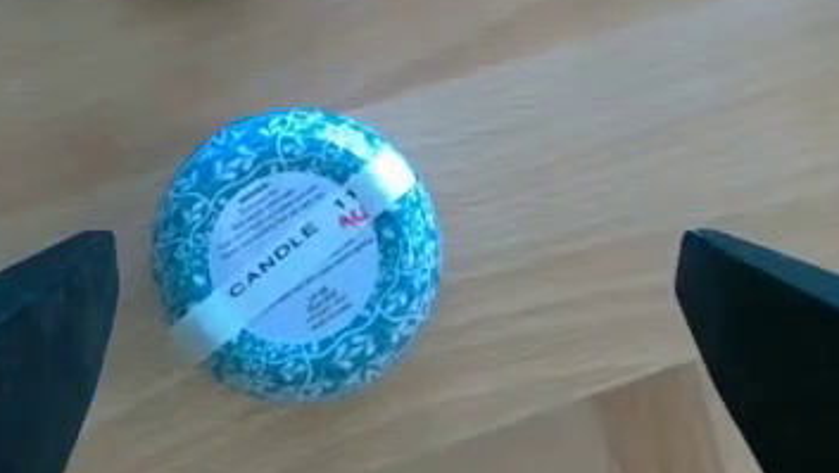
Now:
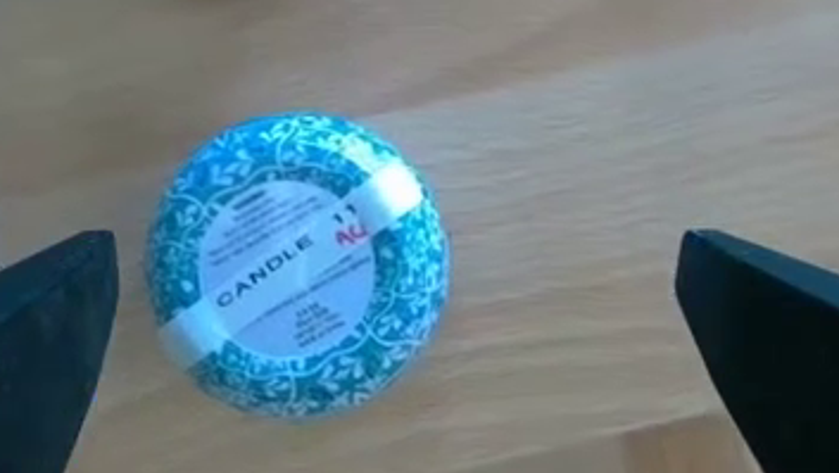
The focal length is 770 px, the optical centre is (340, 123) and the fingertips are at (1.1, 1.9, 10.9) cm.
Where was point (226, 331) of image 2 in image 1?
[241, 320]
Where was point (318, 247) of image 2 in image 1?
[323, 233]
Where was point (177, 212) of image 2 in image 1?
[183, 210]
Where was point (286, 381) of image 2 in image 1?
[301, 363]
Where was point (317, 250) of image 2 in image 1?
[322, 236]
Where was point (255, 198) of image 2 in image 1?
[259, 190]
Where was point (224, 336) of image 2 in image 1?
[239, 325]
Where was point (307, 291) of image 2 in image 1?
[316, 275]
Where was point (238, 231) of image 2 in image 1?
[246, 223]
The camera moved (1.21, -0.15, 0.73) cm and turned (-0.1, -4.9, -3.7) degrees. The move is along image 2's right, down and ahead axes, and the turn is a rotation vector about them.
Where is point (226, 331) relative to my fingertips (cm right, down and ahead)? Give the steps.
Match in image 1: (241, 320)
Lens distortion: small
Without the rotation = (241, 320) rotated by (0.1, 4.9, 3.7) degrees = (295, 312)
Parallax in x = 295 - 226 = 69 px
Pixels from centre = 295 - 340 = -45 px
Depth = (focal length · move right - pixels from centre · move ahead) / parallax = (770 · 1.21 - (-45) · 0.73) / 69 = (931.7 - (-32.85)) / 69 = 964.55 / 69 = 14.0 cm
Right of the camera = (x - centre x) · depth / focal length = (226 - 340) · 14.0 / 770 = -2.1 cm
Down from the camera = (y - centre y) · depth / focal length = (331 - 123) · 14.0 / 770 = 3.8 cm
Offset = (right, down, depth) - fingertips = (-2.1, 3.8, 14.0) - (1.1, 1.9, 10.9) = (-3.2, 1.9, 3.1) cm
If I closed now, would that point be between the fingertips? no
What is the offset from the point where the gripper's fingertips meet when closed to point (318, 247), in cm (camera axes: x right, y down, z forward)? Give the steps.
Match in image 1: (323, 233)
Lens distortion: small
Without the rotation = (323, 233) rotated by (0.1, 4.9, 3.7) degrees = (382, 233)
Parallax in x = 382 - 318 = 64 px
Pixels from centre = 382 - 340 = 42 px
Depth = (focal length · move right - pixels from centre · move ahead) / parallax = (770 · 1.21 - 42 · 0.73) / 64 = (931.7 - 30.66) / 64 = 901.04 / 64 = 14.1 cm
Right of the camera = (x - centre x) · depth / focal length = (318 - 340) · 14.1 / 770 = -0.4 cm
Down from the camera = (y - centre y) · depth / focal length = (247 - 123) · 14.1 / 770 = 2.3 cm
Offset = (right, down, depth) - fingertips = (-0.4, 2.3, 14.1) - (1.1, 1.9, 10.9) = (-1.5, 0.4, 3.2) cm
If I closed now, would that point be between the fingertips? no
